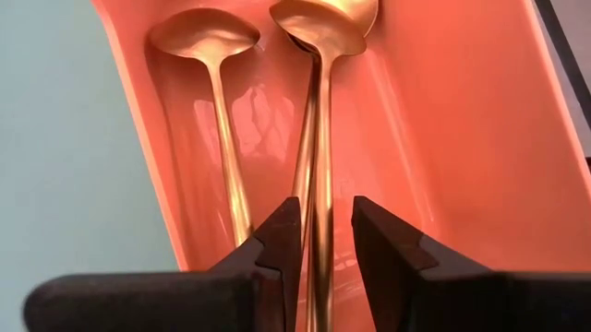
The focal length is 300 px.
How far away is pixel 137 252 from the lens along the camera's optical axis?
0.15 m

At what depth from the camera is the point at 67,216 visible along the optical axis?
148 millimetres

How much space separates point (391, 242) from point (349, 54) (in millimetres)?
108

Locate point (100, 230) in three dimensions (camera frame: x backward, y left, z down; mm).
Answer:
(-150, 99, 33)

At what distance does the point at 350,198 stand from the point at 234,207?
0.215ft

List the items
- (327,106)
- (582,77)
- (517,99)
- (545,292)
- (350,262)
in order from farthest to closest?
(582,77)
(350,262)
(327,106)
(517,99)
(545,292)

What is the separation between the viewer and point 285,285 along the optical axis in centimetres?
6.7

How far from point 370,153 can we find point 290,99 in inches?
2.13

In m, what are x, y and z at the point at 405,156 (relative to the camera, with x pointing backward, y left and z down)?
(-0.170, -0.063, -0.005)

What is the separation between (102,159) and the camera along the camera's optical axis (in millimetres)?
153

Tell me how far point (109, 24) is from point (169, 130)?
1.86 inches

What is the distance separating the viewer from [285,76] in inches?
6.38

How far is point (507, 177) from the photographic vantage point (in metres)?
0.12

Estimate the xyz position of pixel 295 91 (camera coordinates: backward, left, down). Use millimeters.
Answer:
(-162, 0, -40)

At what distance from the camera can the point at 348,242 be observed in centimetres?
16.0

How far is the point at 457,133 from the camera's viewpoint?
0.14 m

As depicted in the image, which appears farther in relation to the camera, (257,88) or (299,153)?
(257,88)

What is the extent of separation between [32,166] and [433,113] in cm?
20.3

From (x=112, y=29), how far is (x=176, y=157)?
5.6 cm

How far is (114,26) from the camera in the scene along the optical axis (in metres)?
0.11

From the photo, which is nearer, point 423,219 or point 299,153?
point 299,153

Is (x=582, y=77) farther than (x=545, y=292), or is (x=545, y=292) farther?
(x=582, y=77)

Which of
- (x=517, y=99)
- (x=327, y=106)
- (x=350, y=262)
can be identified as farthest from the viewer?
(x=350, y=262)
